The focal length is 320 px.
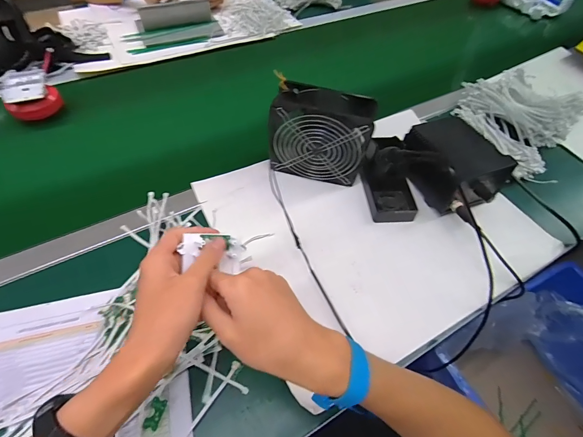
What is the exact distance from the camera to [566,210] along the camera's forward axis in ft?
2.060

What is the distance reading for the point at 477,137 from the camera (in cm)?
52.9

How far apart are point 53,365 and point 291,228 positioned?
13.00 inches

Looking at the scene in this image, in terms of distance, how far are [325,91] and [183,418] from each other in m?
0.453

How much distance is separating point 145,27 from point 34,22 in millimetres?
278

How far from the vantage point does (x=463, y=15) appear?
41.77 inches

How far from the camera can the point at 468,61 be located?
112.6 centimetres

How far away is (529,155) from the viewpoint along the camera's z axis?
1.860 ft

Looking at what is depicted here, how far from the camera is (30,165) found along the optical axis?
31.27 inches

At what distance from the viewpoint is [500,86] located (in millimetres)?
659

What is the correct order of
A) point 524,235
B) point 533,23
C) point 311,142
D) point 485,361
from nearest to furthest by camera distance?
1. point 311,142
2. point 524,235
3. point 485,361
4. point 533,23

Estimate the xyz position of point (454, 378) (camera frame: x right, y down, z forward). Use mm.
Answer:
(277, 271, 545)

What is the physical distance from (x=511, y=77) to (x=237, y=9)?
27.53 inches

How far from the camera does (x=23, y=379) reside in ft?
1.208

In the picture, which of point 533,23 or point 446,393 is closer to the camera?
point 446,393

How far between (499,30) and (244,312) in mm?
1220

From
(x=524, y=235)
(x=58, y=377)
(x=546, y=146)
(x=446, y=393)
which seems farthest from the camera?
(x=546, y=146)

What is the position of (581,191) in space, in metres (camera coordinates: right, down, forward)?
(0.538, -0.050, 0.592)

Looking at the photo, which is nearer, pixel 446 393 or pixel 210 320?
pixel 210 320

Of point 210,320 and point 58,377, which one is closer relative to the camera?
point 210,320

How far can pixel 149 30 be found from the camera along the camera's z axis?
800 millimetres

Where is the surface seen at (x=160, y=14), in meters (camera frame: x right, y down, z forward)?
(-0.322, -0.502, 0.787)
